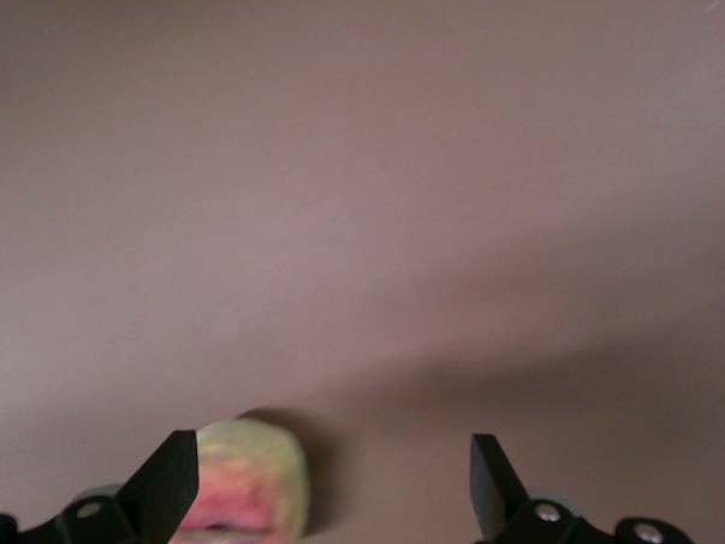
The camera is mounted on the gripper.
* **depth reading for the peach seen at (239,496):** 0.21 metres
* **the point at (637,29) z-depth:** 0.23 metres
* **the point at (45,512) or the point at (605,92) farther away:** The point at (45,512)
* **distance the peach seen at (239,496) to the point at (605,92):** 0.27 metres
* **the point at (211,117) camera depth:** 0.27 metres
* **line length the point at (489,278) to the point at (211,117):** 0.18 metres
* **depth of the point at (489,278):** 0.25 metres
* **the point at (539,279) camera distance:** 0.25 metres
